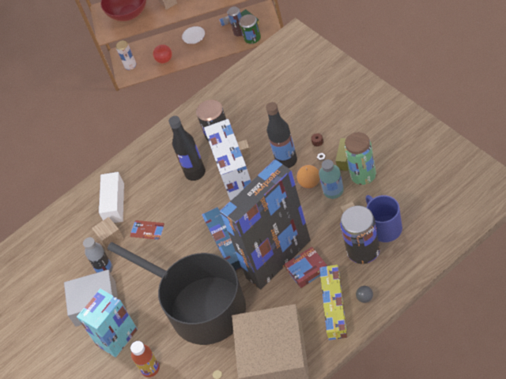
1. The block at (x=111, y=197) is less than 1 meter from camera, true?
No.
2. The box at (x=221, y=237) vs point (x=123, y=58): is the first one farther from the camera?
No.
3. Report the depth value at the ball at (x=364, y=294).
2.57 meters.
